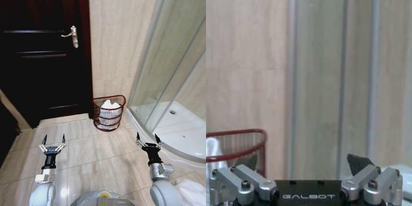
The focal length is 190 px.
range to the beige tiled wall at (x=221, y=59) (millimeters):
781
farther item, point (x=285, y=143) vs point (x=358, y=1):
point (x=358, y=1)
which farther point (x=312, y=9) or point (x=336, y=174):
point (x=336, y=174)
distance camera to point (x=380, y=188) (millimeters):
134
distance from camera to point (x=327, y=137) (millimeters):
1044
